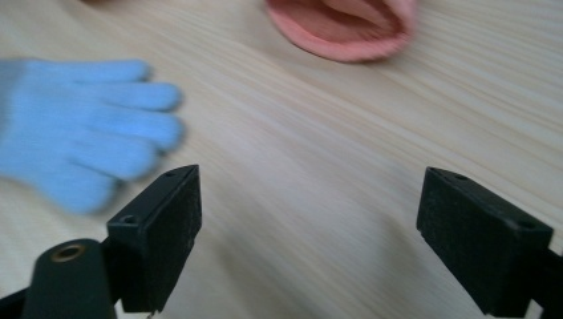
<question>Has point (482, 219) got more than 10cm of space between it and the camera? Return a boolean.</question>
<answer>False</answer>
<question>Say how far point (377, 100) is from point (555, 91).</question>
<answer>9.1cm.</answer>
<question>Compute the depth of point (426, 104) in camera coordinates.</question>
<answer>14.4cm.</answer>
<question>Give me the range from the camera to point (555, 91).</question>
<answer>14.6cm.</answer>
<question>depth of point (314, 196)</question>
<answer>12.1cm.</answer>
<question>Taking depth into account, what's the distance between point (482, 219) and point (314, 196)?</question>
<answer>6.4cm.</answer>
<question>What's the depth to point (377, 100)?</question>
<answer>14.6cm.</answer>
